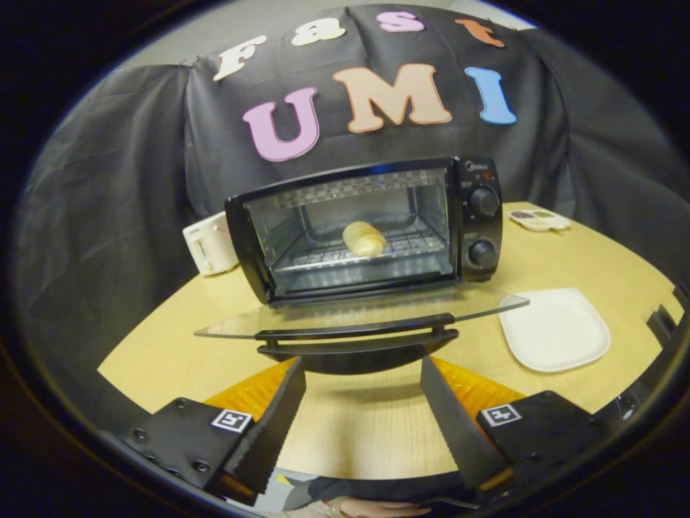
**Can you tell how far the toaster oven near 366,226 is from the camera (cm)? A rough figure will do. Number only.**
34

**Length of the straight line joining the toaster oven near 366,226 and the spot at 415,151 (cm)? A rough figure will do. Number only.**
52

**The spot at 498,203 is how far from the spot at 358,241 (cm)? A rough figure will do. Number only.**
19

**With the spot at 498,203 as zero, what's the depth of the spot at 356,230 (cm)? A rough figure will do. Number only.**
10

